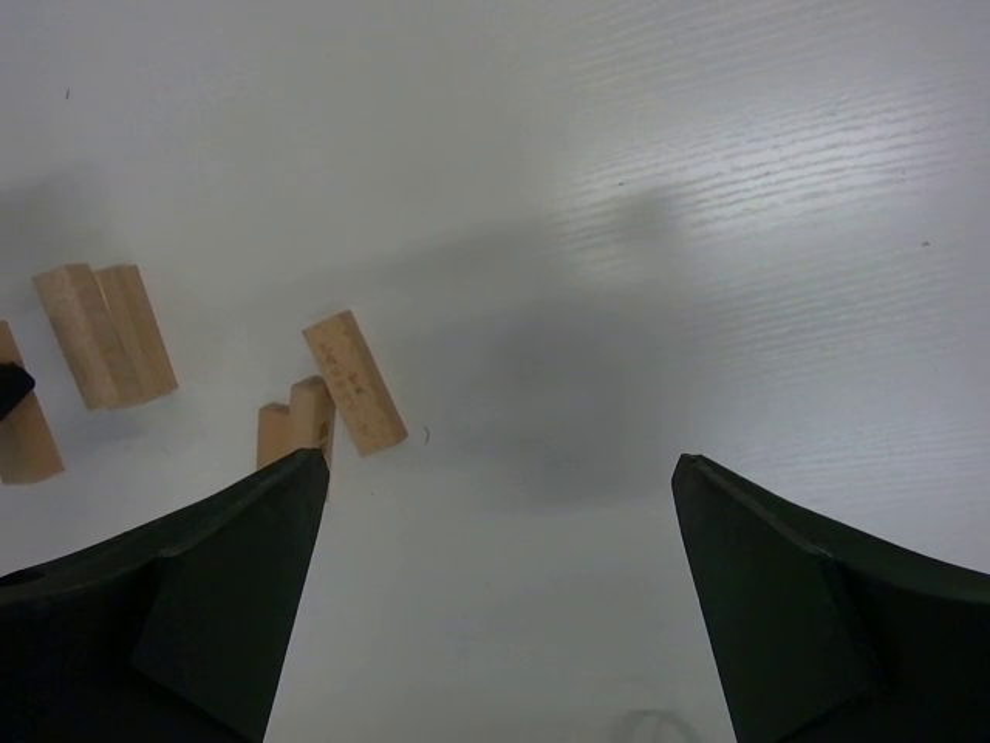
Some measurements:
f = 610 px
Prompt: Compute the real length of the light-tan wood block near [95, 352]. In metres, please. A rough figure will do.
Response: 0.08 metres

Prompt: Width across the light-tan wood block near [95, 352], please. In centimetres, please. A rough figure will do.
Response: 3 centimetres

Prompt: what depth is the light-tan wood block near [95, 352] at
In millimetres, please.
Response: 315 millimetres

